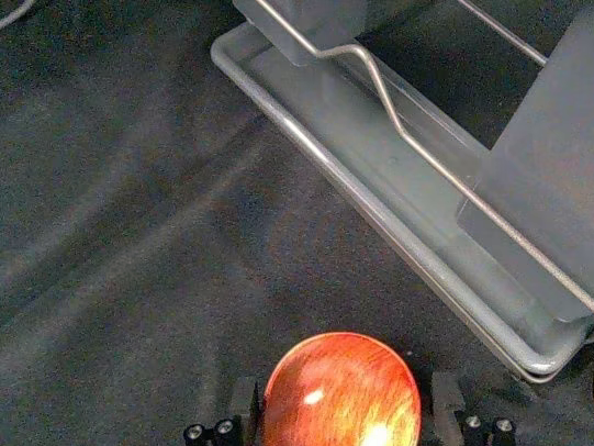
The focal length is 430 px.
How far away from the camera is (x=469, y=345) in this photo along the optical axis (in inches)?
7.47

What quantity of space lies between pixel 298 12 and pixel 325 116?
0.184 ft

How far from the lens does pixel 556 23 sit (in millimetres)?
270

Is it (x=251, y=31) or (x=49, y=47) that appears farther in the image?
(x=49, y=47)

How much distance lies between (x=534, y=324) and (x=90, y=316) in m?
0.199

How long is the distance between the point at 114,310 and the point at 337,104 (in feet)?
0.492

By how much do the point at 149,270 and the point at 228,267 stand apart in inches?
1.52

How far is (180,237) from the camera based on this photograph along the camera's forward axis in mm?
218

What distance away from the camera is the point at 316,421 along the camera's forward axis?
0.163 meters

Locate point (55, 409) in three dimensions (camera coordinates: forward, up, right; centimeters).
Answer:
(19.2, -8.2, -10.6)

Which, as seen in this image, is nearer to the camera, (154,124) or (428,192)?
(428,192)

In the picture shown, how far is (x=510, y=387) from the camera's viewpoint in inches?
7.17

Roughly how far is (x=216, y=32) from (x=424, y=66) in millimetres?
128

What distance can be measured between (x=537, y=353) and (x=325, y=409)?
9.1 cm

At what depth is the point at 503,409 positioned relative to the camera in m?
0.179

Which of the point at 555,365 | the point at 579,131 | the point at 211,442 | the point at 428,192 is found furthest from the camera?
the point at 428,192

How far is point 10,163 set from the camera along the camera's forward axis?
0.790ft

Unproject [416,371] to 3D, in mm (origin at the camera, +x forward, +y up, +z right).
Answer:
(187, -66, 53)

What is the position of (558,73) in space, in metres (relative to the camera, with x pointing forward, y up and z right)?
(0.103, 0.037, 0.064)

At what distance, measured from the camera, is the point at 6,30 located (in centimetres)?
27.8

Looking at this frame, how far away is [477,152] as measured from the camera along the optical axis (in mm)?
214

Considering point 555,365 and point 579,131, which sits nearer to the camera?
point 579,131

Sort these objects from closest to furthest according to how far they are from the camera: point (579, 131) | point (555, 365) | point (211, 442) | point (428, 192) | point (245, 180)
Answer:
1. point (579, 131)
2. point (211, 442)
3. point (555, 365)
4. point (428, 192)
5. point (245, 180)
